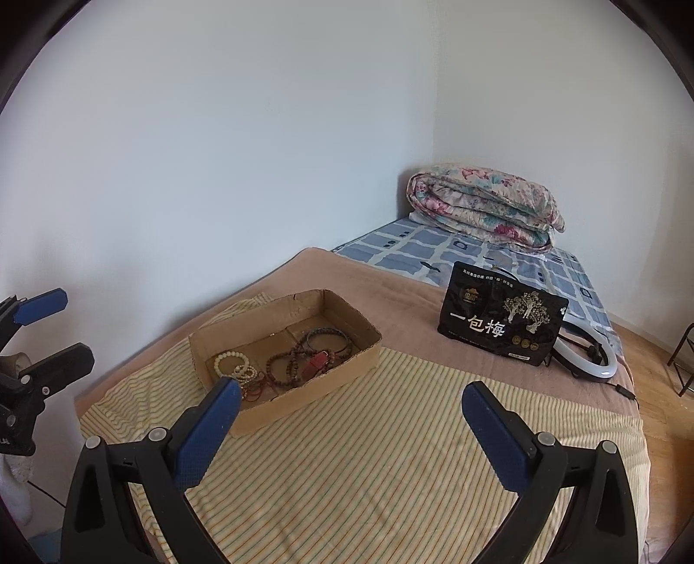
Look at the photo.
Input: I want to know how far pixel (351, 363) is from the camera.
Output: Around 13.9 in.
Input: How far apart, point to point, are pixel (467, 392) and pixel (361, 296)?
Output: The distance is about 19.8 in.
Input: Camera distance of pixel (175, 185)?
Output: Maybe 14.9 in.
Input: Tell me the distance from the viewpoint to pixel (467, 392).
Output: The camera is 4.0 in from pixel (467, 392).
Input: Length of the straight line joining pixel (351, 363) and pixel (479, 211)?
Output: Best guess: 40.3 in.
Input: Given pixel (361, 296) and pixel (479, 211), return the one farther from the camera.
Output: Pixel (479, 211) lies farther out.
Input: Of pixel (219, 363) and pixel (430, 477), which is a longer way from the camera?
Output: pixel (219, 363)
